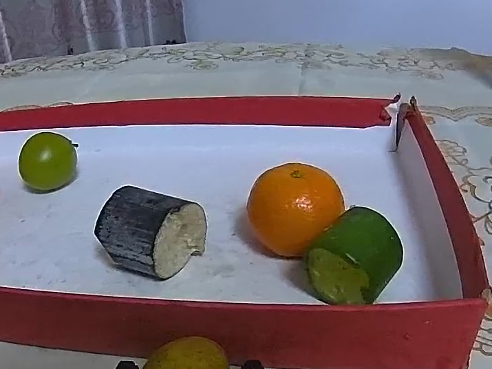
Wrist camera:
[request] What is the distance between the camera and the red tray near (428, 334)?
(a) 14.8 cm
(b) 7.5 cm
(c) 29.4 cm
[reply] a
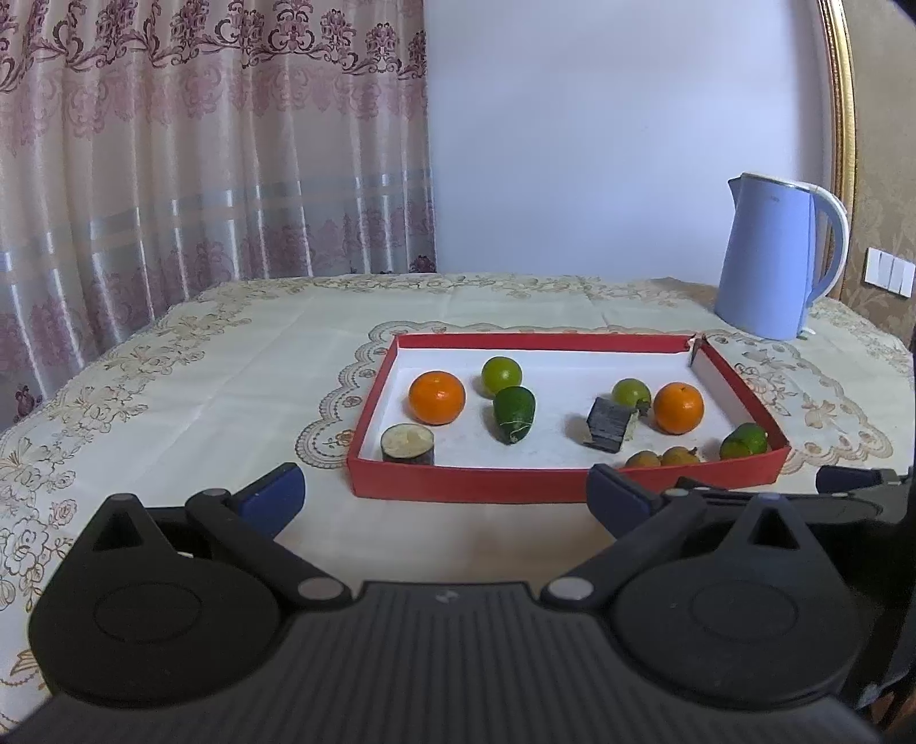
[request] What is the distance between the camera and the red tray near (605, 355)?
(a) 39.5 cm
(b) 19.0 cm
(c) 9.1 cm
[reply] a
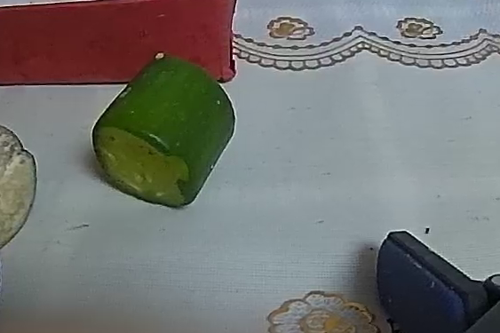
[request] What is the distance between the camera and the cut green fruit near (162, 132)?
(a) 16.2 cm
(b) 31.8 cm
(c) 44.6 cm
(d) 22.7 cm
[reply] a
